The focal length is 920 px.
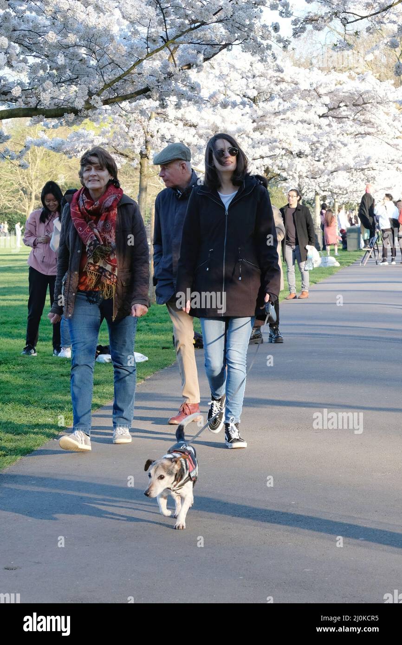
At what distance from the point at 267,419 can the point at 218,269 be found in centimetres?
157

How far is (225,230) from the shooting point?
20.7 ft

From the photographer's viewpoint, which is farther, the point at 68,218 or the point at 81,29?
the point at 81,29

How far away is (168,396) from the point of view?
8.42 meters

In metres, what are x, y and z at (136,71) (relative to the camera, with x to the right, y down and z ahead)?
(-0.86, -3.37, 12.33)

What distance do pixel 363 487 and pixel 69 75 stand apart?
8314mm

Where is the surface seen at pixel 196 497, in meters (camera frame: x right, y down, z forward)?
(-0.03, 0.99, 5.22)

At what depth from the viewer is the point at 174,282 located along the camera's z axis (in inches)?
284

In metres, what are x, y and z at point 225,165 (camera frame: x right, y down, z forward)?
(0.17, -1.06, 6.20)

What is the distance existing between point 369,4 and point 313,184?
1020 inches

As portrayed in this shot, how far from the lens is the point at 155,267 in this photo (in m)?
7.39

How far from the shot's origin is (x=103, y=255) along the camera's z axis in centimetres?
633

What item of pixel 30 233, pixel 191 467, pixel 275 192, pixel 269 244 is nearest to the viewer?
pixel 191 467

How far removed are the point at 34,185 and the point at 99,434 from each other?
2215 inches

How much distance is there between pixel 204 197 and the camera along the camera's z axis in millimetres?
6352

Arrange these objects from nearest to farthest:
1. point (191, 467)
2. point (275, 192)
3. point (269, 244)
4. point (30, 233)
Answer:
point (191, 467) → point (269, 244) → point (30, 233) → point (275, 192)

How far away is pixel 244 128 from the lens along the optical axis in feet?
87.7

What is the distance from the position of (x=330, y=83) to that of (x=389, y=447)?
75.0 ft

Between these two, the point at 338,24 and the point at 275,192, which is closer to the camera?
the point at 338,24

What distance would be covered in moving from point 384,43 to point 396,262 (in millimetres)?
18704

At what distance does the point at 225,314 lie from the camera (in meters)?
6.33

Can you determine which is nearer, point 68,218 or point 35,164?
point 68,218

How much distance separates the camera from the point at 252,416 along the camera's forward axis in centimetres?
747
